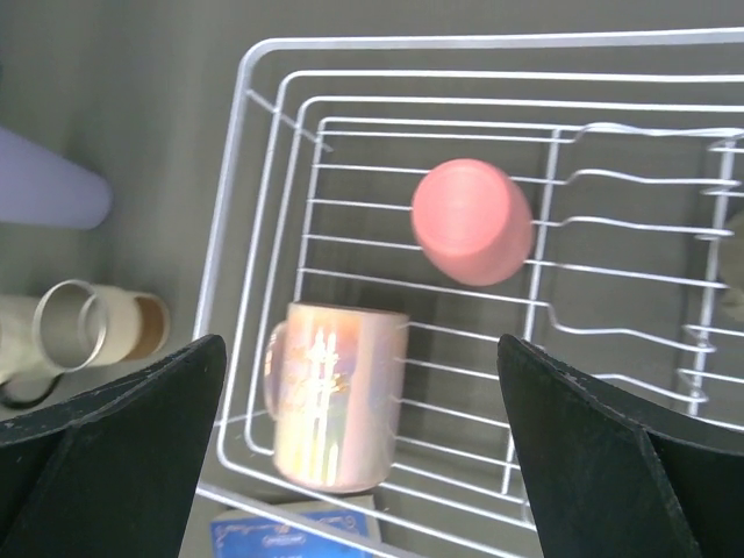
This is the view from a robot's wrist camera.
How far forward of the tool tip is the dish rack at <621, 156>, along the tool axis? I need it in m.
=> 0.211 m.
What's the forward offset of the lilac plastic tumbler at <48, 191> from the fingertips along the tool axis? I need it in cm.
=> The lilac plastic tumbler at <48, 191>: 24.9 cm.
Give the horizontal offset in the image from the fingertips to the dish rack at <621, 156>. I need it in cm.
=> Just about 19.3 cm to the right.
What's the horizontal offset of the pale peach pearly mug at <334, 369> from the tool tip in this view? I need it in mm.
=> 20 mm to the left.
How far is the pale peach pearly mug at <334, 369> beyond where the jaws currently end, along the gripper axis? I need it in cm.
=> Around 6.2 cm forward.
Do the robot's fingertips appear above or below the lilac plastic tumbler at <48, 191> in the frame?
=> In the frame, the robot's fingertips are below the lilac plastic tumbler at <48, 191>.
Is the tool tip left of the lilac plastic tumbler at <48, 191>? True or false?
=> false
